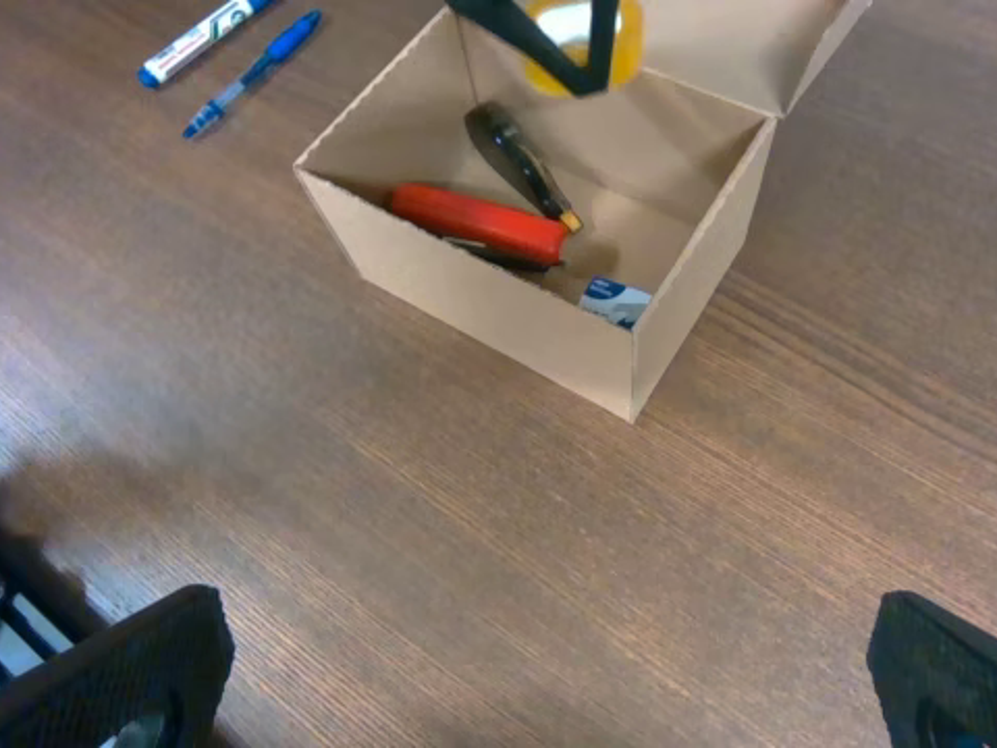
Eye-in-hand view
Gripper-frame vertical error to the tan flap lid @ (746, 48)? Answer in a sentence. The up/down move of the end effector in its own frame that lines it up with the tan flap lid @ (746, 48) is 7.9 cm up.
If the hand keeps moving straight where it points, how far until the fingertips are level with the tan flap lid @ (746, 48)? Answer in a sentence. Projected onto the approach axis, the distance from the fingertips to the tan flap lid @ (746, 48) comes to 30.7 cm.
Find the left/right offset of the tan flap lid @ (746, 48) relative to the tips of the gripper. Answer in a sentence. The arm's lateral step to align the jaws with the tan flap lid @ (746, 48) is 9.7 cm to the right.
